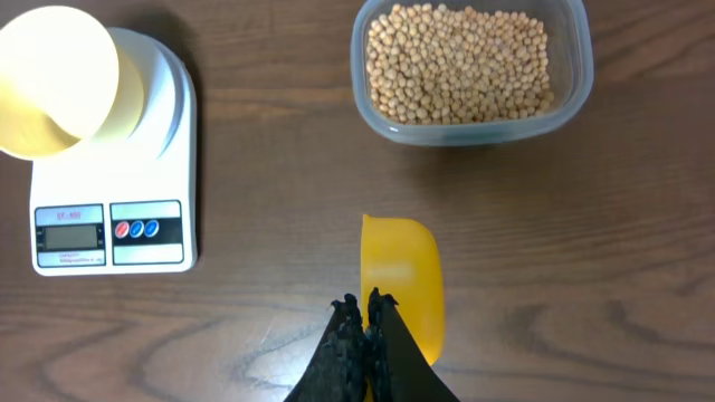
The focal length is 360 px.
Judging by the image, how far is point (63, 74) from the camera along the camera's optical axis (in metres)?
0.302

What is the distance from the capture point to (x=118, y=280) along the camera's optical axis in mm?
330

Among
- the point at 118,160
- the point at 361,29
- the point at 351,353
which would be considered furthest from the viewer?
the point at 118,160

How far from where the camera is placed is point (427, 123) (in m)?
0.251

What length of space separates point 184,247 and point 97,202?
0.090 meters

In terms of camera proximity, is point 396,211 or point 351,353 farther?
point 396,211

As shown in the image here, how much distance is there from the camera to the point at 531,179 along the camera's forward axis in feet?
0.997

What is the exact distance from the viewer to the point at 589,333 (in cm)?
28.3

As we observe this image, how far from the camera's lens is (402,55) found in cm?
25.9

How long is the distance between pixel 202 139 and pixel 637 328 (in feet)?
1.309

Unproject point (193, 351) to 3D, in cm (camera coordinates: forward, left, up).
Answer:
(31.5, 14.0, -13.3)

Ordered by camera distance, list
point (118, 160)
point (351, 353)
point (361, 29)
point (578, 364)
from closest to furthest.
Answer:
1. point (351, 353)
2. point (361, 29)
3. point (578, 364)
4. point (118, 160)

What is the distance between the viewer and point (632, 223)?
0.291 metres

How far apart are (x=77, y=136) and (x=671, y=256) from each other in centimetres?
50.3

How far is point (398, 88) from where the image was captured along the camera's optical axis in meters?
0.254

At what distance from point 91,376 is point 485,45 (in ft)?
1.447

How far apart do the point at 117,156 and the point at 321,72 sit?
0.191m

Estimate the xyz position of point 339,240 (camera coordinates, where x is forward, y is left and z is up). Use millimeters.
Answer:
(313, 13, -36)

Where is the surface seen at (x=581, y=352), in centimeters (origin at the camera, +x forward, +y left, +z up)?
(28.2, -17.9, -12.0)

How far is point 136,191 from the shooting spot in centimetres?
31.4

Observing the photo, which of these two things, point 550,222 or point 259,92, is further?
point 259,92

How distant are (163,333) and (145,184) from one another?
0.133m

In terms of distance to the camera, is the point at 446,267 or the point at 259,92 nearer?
the point at 446,267
